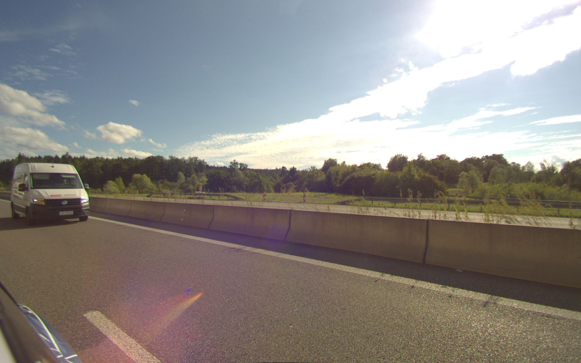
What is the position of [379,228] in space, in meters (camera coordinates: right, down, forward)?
(2.00, 0.99, 6.44)

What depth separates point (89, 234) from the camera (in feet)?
31.6

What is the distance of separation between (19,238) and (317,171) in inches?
2467

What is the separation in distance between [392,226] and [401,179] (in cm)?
3258

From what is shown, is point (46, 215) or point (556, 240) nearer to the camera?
point (556, 240)

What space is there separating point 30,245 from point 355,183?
141 feet

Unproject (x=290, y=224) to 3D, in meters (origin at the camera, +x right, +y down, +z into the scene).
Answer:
(0.11, 1.14, 8.10)

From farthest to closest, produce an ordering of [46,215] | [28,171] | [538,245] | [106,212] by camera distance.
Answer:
[106,212] → [28,171] → [46,215] → [538,245]

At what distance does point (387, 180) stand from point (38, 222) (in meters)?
36.2

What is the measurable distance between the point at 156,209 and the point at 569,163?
3671 inches

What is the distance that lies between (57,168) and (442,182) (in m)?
38.0

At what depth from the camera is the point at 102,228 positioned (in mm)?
11196

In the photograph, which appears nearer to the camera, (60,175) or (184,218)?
(184,218)

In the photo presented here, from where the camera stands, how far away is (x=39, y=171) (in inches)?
547

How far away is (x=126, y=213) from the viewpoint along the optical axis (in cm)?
1525

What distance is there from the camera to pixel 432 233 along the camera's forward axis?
5.72 meters

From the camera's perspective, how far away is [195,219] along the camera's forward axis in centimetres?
1105

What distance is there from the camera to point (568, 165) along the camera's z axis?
7122 centimetres

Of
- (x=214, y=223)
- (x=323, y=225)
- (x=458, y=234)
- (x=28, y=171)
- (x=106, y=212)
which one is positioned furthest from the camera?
(x=106, y=212)

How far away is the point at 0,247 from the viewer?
25.1 ft

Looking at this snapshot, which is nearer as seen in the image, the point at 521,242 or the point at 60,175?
the point at 521,242

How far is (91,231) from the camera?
10206mm

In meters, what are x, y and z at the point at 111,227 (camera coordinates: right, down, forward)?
(-6.59, 1.71, 11.38)
